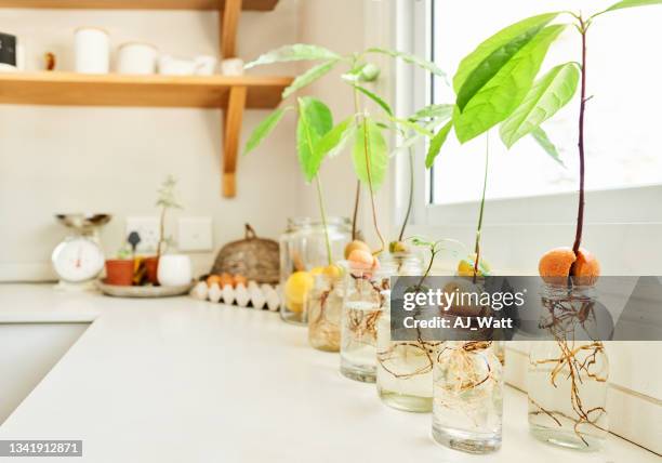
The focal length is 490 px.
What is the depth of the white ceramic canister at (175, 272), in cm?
136.0
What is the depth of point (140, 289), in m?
1.325
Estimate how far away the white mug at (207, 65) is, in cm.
147.6
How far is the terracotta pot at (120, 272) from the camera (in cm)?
137.4
